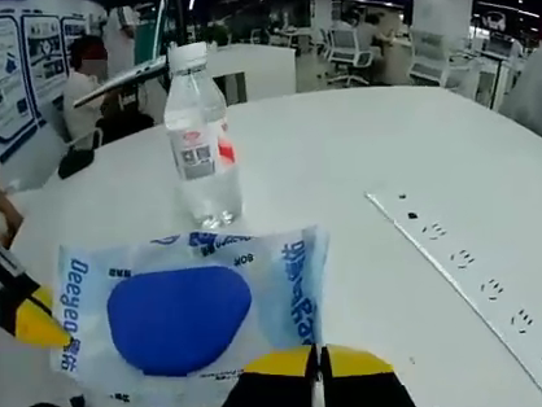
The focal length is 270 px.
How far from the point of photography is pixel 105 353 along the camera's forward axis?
0.541ft

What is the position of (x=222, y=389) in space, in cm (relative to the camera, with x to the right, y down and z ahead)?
(-3.4, 11.0, 13.7)

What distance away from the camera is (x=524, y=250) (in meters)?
0.161

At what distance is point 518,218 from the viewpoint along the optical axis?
187 millimetres

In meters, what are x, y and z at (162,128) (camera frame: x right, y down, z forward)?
(-0.240, -0.164, 0.558)

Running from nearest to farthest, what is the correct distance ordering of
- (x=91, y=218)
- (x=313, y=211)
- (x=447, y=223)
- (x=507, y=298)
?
(x=507, y=298)
(x=447, y=223)
(x=313, y=211)
(x=91, y=218)

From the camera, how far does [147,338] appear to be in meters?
0.168

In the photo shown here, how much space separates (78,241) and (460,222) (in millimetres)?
464

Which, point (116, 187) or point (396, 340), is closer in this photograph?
point (396, 340)

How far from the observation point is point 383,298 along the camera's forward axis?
0.173 meters

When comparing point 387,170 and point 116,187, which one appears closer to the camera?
point 387,170

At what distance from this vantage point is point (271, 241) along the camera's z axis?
0.717ft

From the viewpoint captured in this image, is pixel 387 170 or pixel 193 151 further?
pixel 387 170

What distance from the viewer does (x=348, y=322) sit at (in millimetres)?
167

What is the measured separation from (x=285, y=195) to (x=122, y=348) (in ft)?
0.694

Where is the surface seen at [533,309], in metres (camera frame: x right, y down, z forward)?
(0.193, 0.076, 0.123)

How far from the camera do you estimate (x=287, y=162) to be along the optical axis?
333 millimetres

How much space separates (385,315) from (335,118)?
322 millimetres

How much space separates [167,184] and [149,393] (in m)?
0.275

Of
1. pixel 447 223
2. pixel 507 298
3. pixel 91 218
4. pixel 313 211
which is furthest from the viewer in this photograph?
pixel 91 218

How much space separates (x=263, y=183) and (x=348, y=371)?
24.5 cm

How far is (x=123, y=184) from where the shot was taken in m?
0.407

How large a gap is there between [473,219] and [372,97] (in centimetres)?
32.7
